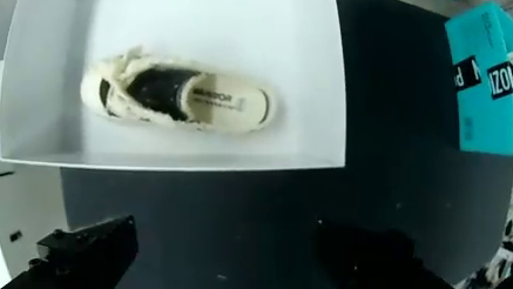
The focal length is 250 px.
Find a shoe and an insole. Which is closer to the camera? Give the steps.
Shoe: pixel (137, 86), depth ≈ 27.9 cm
Insole: pixel (223, 101), depth ≈ 31.4 cm
Compare the depths: 27.9 < 31.4
Closer to the camera: shoe
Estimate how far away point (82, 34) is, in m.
0.334
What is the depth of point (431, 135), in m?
0.355
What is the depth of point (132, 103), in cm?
25.3
